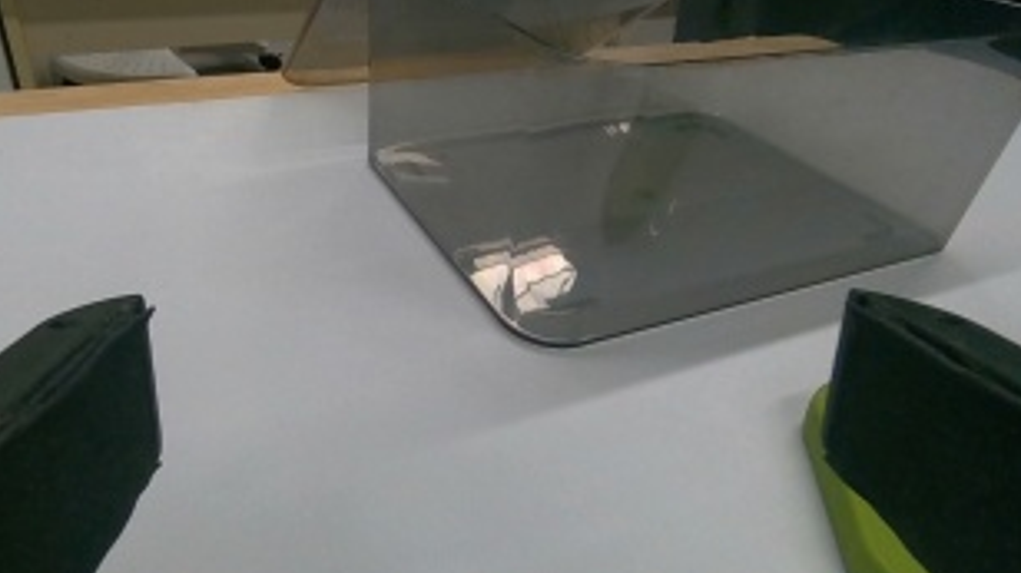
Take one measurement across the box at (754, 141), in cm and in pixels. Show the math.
Real span ≈ 25.4 cm
Endpoints: (371, 134), (1001, 146)
Span in pixels = √((1001 − 371)² + (146 − 134)²) = 630 px
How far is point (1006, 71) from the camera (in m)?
0.254
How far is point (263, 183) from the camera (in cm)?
32.5
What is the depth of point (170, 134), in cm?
36.2
